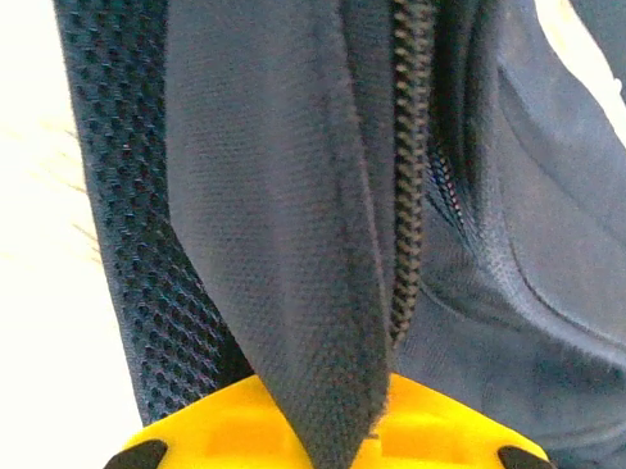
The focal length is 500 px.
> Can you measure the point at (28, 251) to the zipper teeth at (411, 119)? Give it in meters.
Straight line: 0.092 m.
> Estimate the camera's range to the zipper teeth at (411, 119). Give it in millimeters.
Depth: 67 mm.
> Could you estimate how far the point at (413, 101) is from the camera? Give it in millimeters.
67 mm from the camera.
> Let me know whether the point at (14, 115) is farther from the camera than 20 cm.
no
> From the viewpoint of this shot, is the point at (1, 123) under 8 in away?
yes
